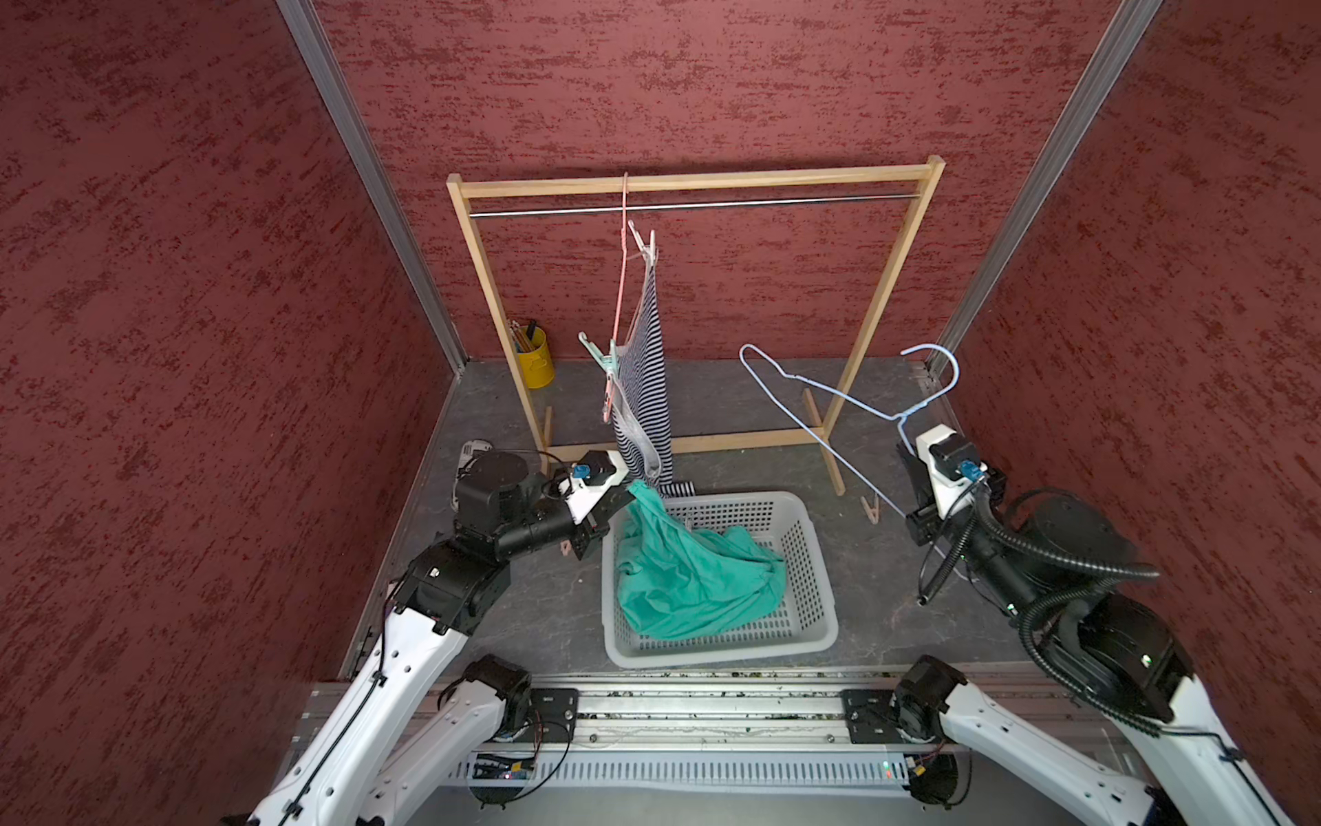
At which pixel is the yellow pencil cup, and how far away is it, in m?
(538, 372), 1.123 m
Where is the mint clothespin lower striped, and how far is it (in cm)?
(609, 363), 60.7 cm
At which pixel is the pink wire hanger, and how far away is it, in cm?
(607, 400), 59.5 cm
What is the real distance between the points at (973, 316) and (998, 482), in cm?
77.8
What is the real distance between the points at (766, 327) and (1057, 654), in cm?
86.3
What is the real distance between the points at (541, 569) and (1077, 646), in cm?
76.4
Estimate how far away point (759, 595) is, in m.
0.824
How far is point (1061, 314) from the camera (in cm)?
87.6
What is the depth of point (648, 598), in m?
0.781
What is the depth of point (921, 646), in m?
0.827
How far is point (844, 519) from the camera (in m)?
0.974
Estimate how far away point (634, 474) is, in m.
0.795
